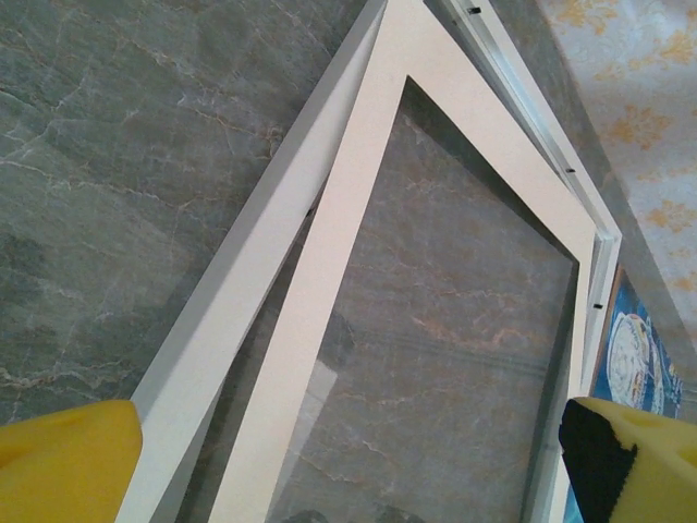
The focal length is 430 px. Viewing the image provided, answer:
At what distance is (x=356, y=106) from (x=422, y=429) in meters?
0.20

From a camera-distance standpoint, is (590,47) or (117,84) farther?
(590,47)

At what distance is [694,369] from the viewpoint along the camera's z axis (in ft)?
2.27

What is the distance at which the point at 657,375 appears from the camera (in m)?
0.56

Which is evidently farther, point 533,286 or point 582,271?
point 582,271

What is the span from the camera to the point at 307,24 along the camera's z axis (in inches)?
8.71

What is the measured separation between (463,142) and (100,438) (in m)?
0.28

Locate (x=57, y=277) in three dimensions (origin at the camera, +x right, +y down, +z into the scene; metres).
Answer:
(-0.102, 0.005, 0.152)

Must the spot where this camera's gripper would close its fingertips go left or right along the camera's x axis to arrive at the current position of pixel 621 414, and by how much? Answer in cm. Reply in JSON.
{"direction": "right", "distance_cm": 5.1}

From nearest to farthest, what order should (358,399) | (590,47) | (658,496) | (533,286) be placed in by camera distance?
(658,496) → (358,399) → (533,286) → (590,47)

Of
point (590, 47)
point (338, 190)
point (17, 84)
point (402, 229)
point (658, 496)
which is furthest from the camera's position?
point (590, 47)

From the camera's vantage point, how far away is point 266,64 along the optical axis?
0.21m

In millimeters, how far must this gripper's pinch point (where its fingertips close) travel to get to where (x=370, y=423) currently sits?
162

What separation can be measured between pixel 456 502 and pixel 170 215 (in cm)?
26.6

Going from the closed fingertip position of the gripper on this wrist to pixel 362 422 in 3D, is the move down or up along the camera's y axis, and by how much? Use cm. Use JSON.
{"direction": "down", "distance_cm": 5.5}

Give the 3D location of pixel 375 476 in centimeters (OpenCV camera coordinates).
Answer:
(1.9, 12.4, 24.7)

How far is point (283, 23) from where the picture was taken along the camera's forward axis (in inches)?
8.37

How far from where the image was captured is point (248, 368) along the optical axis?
0.18 m

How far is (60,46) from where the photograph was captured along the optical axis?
0.15m

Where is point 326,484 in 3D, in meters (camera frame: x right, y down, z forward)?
(-0.009, 0.117, 0.224)

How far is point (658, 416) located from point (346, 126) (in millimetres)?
166

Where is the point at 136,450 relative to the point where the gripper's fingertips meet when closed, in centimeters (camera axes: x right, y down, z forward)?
(-4.7, 0.7, 0.1)

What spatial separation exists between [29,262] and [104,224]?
27 mm

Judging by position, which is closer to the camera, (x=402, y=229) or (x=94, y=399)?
(x=94, y=399)

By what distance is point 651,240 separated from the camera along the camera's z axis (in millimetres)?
550

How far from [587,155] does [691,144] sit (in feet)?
0.31

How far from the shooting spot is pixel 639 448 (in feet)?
0.22
